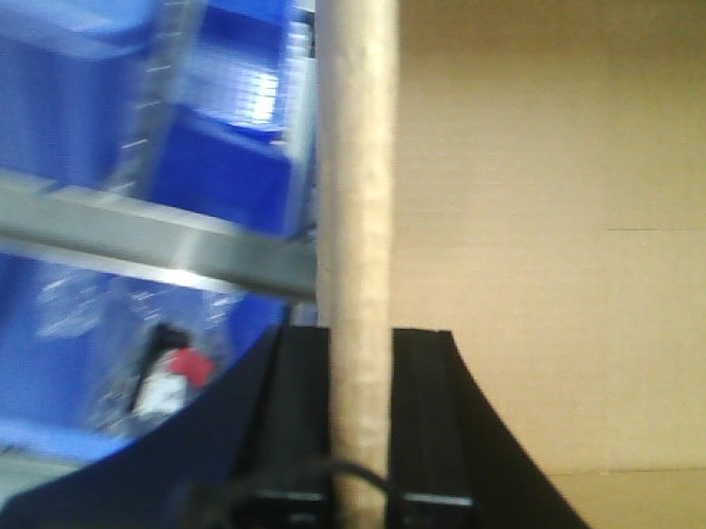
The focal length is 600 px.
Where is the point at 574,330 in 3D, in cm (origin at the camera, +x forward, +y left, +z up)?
(32.0, -11.6, -3.5)

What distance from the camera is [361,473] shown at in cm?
8.3

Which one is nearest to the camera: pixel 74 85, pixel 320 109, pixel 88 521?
pixel 88 521

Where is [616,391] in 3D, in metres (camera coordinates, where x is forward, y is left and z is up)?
(0.323, -0.138, -0.067)

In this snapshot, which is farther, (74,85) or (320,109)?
(74,85)

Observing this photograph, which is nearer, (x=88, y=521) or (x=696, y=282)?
(x=88, y=521)

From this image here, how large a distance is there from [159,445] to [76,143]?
13.87 inches

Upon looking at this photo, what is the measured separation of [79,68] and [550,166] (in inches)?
9.53

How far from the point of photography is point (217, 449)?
0.250ft

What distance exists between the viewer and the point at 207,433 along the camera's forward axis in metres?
0.080

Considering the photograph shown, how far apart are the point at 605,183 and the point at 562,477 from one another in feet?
0.506

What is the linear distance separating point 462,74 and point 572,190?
8.4 cm

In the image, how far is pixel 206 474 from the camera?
0.234 ft

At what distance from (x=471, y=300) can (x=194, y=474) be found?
9.93 inches

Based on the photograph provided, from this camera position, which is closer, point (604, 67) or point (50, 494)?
point (50, 494)

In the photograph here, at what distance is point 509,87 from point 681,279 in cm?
13.9

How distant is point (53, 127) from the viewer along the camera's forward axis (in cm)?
35.8

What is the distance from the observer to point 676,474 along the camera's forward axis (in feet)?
1.047

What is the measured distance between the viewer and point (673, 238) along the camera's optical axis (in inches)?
12.94

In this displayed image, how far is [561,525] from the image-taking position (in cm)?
7.0

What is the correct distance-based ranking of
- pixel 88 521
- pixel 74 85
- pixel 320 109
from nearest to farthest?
pixel 88 521 < pixel 320 109 < pixel 74 85

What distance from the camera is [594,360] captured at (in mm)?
321

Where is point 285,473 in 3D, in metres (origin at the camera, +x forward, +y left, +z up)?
(0.079, 0.009, -0.027)
